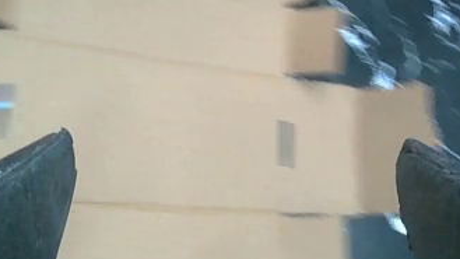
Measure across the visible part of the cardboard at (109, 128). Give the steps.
Actual size ≈ 8.9 cm
Opposite edges: (98, 202), (121, 53)
Apparent size = √((121 − 98)² + (202 − 53)²) = 151 px
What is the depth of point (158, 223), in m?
0.320
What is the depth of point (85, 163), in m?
0.313
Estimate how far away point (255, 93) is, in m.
0.362
